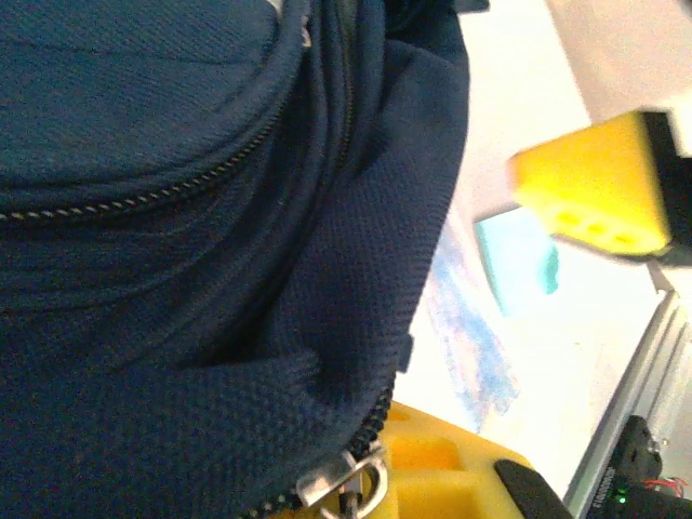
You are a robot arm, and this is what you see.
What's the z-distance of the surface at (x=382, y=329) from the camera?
Depth: 8.7 cm.
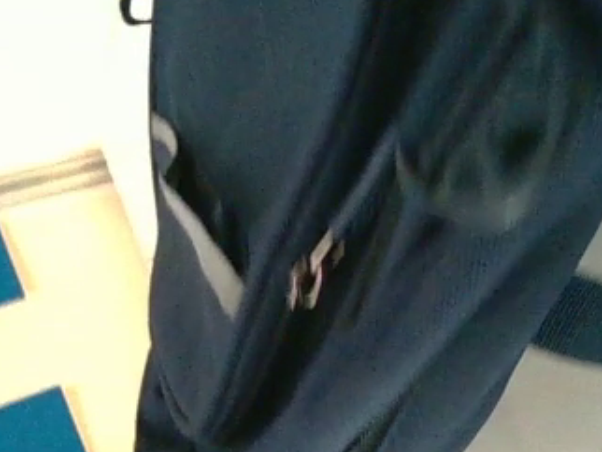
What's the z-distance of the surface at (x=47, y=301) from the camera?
Depth: 86.2 cm.
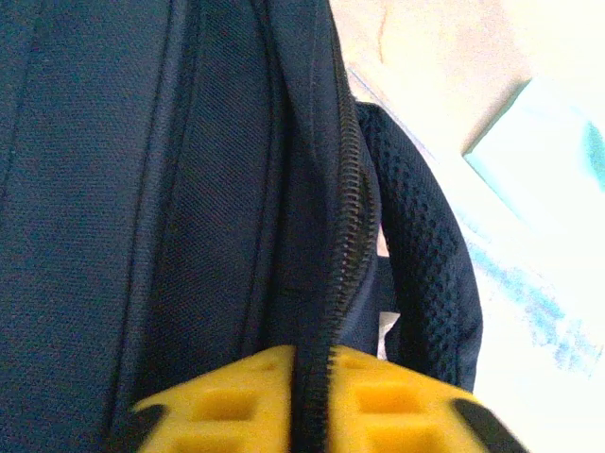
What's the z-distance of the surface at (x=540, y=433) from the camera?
Depth: 18.6 cm.
